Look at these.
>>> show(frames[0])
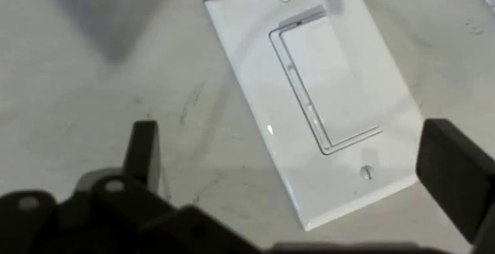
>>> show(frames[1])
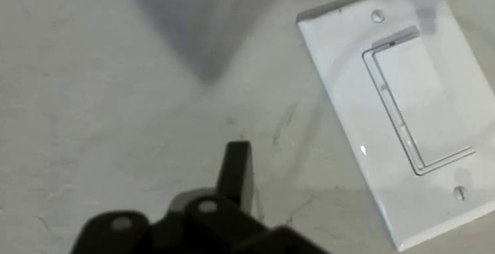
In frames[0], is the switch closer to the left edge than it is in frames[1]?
Yes

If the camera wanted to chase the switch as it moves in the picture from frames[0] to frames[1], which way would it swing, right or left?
Right

